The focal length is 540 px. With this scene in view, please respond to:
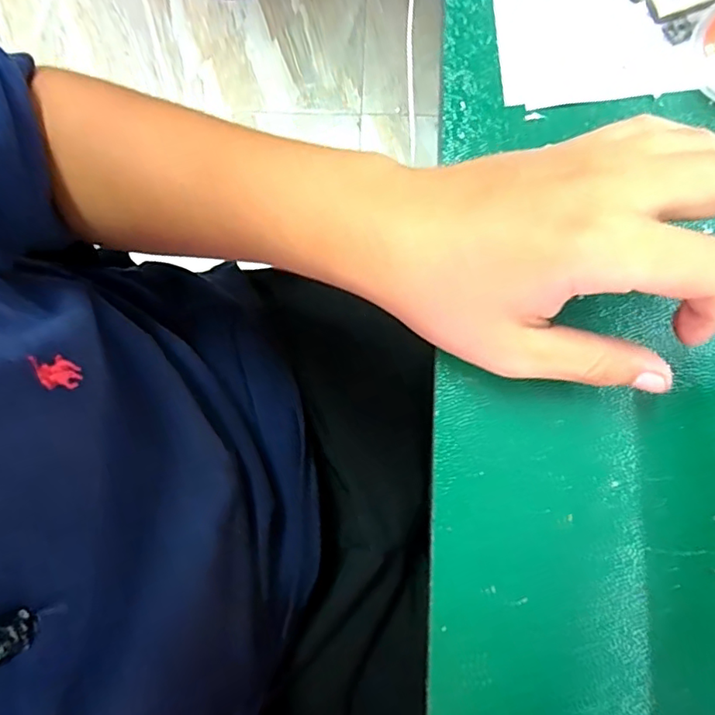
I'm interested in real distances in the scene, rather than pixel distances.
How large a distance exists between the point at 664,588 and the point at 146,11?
4.437 feet

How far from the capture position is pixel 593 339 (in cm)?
19.1

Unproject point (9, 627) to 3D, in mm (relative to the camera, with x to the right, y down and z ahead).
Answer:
(-111, 86, 183)

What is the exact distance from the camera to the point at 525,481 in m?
0.22

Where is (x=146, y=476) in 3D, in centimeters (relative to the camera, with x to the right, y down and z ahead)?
(-10.0, 5.6, 26.7)

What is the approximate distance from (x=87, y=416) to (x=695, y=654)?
266mm

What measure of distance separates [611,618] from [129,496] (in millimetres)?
213

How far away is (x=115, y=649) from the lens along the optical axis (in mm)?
230

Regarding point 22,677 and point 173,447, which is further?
point 173,447

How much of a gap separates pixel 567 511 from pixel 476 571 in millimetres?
45

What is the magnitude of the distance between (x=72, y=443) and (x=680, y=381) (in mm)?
251

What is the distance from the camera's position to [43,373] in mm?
216

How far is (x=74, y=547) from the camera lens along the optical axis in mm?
218

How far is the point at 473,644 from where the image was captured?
0.718 ft

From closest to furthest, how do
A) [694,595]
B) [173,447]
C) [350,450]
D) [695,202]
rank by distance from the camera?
[695,202], [694,595], [173,447], [350,450]

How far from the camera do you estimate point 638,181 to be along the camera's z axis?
0.16 metres

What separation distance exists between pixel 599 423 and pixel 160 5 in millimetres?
1284

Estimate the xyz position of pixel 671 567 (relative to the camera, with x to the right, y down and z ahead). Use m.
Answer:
(0.128, 0.085, 0.215)

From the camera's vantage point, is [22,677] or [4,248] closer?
[22,677]

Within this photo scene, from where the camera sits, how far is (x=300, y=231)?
0.669ft

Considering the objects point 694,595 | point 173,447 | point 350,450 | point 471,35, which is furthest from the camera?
point 350,450

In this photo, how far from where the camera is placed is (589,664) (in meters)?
0.22
